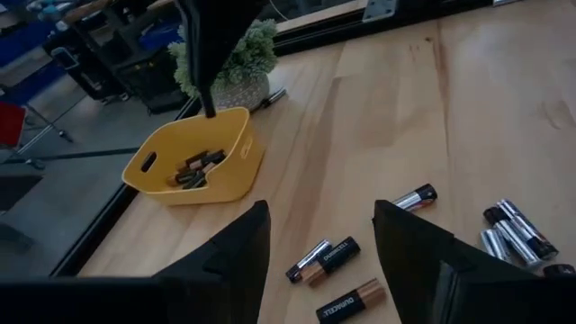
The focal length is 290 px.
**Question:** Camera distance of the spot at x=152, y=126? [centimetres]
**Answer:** 272.3 centimetres

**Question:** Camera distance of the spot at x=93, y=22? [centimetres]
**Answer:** 311.6 centimetres

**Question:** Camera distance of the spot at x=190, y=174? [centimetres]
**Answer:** 36.8 centimetres

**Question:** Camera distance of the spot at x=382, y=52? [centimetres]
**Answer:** 42.2 centimetres

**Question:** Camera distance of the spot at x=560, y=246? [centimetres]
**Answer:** 17.9 centimetres

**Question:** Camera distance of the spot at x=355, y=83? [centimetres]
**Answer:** 39.4 centimetres

